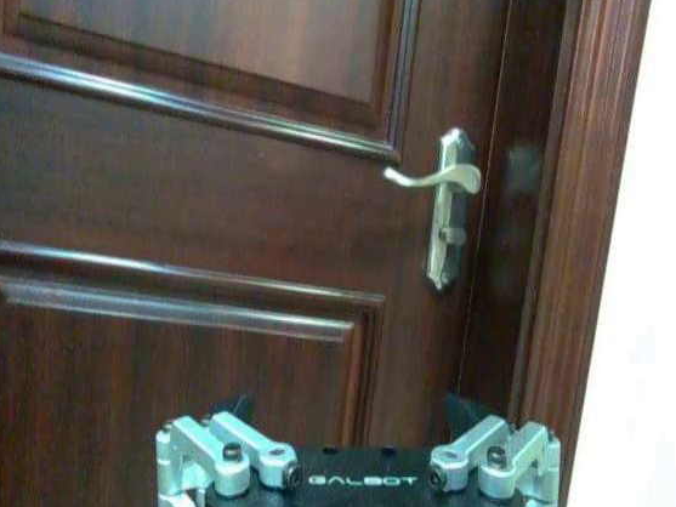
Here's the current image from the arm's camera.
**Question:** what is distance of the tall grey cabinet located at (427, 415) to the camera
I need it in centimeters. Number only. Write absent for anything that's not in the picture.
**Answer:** absent

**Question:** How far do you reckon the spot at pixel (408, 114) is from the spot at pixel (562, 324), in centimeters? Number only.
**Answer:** 23.9

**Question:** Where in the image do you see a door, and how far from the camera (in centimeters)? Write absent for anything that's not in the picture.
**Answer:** (179, 194), 41.6 cm

